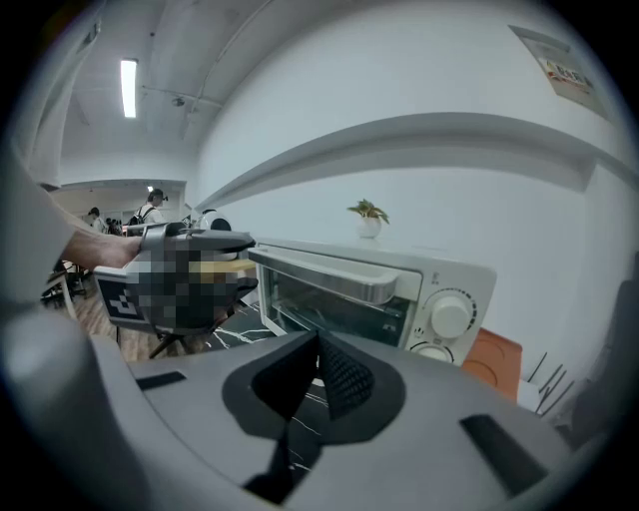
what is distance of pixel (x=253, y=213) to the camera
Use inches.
It's about 51.9 inches away.

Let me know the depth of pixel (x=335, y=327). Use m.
It's about 0.234 meters away.

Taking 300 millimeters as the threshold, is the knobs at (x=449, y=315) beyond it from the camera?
no

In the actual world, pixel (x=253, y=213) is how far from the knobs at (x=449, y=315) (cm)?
Roughly 151.1 centimeters.

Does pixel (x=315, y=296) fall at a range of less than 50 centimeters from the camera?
yes

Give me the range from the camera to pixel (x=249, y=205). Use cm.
135.5 centimeters, roughly.

